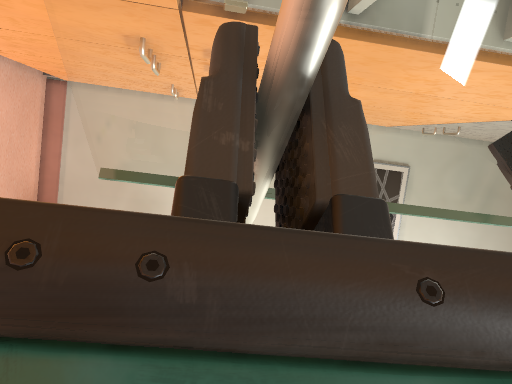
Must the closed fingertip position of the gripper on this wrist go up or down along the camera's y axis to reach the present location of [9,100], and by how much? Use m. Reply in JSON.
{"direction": "up", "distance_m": 0.346}

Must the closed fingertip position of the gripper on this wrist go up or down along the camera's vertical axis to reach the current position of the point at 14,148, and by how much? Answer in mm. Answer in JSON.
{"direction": "up", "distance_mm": 158}

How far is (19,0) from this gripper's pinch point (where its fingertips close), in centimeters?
75.3

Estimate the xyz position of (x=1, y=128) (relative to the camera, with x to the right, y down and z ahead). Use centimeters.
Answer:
(-102.8, -25.6, 176.1)

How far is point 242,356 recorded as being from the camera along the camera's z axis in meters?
0.06

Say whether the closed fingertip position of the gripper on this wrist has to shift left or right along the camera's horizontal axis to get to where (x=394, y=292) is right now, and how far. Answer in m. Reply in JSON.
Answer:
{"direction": "right", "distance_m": 0.018}

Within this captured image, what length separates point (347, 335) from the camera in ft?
0.20

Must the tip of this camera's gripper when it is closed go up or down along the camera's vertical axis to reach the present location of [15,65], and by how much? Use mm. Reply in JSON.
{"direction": "up", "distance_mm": 496}

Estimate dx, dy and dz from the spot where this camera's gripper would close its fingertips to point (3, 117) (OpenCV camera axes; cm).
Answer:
(-102.7, -27.0, 163.9)

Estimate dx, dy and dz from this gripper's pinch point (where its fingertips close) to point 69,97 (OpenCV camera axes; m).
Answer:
(-0.946, -0.446, 2.075)

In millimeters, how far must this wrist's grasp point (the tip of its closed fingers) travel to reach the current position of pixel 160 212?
2264

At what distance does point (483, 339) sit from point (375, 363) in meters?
0.02

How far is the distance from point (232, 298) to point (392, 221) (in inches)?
99.70

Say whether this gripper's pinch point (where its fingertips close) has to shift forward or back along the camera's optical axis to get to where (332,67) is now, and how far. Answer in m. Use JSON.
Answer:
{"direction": "back", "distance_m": 0.022}

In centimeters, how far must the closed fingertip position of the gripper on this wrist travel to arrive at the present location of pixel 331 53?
2.4

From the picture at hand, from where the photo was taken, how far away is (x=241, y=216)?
0.09m

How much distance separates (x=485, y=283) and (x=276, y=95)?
0.174 ft

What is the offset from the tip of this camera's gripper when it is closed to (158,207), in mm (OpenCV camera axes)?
(-523, 114, 2196)

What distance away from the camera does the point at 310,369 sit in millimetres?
60

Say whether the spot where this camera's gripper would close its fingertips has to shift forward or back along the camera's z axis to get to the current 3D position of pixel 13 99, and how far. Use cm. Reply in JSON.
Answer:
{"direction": "forward", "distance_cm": 171.0}
